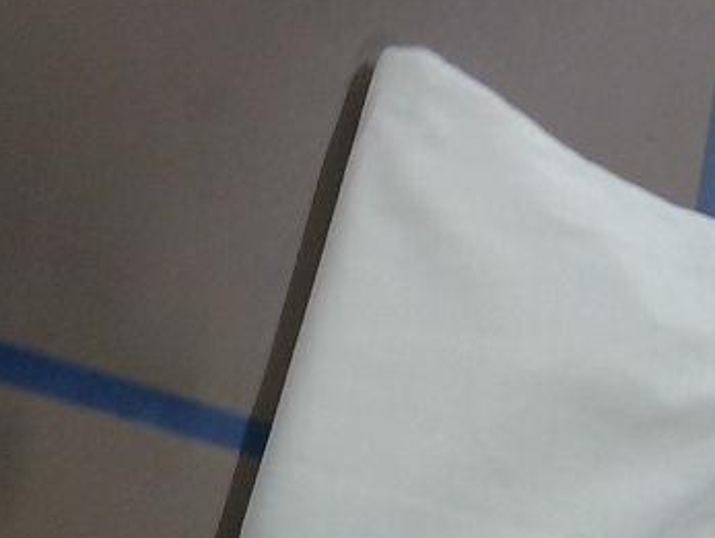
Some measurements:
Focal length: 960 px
What's the range from the camera to pixel <99, 203>? Answer in a sentence. -> Relative to the camera, pixel <99, 203> sits at a depth of 9.7 inches.
Depth to pixel <262, 31>, please. Answer in a sentence. -> The distance from the camera to pixel <262, 31> is 10.9 inches.
What is the true 3D distance from pixel <262, 31> to pixel <310, 93>? Answer in a sentence. -> The real-world distance between pixel <262, 31> and pixel <310, 93> is approximately 0.8 inches.
Work out how far pixel <99, 203> is from pixel <188, 240>. Answer in a sentence. -> Measured in 3D, the distance from pixel <99, 203> to pixel <188, 240> is 1.0 inches.
What is the depth value of pixel <310, 93>? Answer in a sentence. -> Measured from the camera, pixel <310, 93> is 11.0 inches away.
Say whether pixel <487, 118> sits closer to the lens than pixel <97, 167> does. Yes or no? -> No.
Now find how far pixel <97, 167> is from pixel <487, 118>. Answer in a sentence. -> In the real scene, pixel <487, 118> and pixel <97, 167> are separated by 4.8 inches, point to point.
Checking: how far is pixel <188, 240> from my camera right now? Answer in a sentence. -> Pixel <188, 240> is at a depth of 10.0 inches.
